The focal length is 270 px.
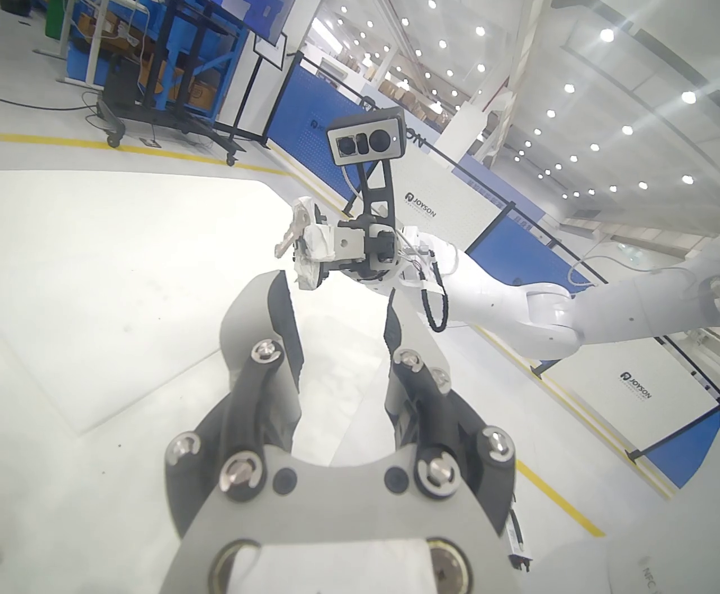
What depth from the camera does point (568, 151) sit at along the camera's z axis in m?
5.07

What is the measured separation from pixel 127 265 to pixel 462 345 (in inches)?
103.70

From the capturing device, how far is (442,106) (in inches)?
208.61

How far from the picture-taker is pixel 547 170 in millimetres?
5318

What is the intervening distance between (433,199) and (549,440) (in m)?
2.48

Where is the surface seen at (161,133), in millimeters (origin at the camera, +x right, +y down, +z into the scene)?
(-1637, -1416, 2231)

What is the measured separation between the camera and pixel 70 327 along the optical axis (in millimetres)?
257

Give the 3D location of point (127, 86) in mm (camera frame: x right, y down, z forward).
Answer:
(-1598, -1507, 1773)

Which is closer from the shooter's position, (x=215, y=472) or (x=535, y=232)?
(x=215, y=472)

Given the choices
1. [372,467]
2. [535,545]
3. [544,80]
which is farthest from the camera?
[544,80]

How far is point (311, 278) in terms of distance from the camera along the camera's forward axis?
177 mm

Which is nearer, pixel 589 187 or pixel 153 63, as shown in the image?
pixel 153 63

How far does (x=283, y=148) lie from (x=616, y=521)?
16.073 feet

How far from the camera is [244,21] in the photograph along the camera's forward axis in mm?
1819

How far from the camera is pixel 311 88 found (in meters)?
3.10

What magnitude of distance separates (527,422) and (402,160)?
109.25 inches

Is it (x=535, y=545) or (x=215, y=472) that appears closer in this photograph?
(x=215, y=472)

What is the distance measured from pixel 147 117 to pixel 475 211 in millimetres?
3055

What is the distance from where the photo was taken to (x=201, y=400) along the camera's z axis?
0.29m

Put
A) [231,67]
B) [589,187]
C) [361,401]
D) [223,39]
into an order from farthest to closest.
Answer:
[589,187] > [231,67] > [223,39] > [361,401]

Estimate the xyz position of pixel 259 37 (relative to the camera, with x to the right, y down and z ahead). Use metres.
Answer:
(-0.777, -2.234, 2.179)

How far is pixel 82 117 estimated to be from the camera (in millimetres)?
1716

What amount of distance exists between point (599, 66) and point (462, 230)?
354.3 cm
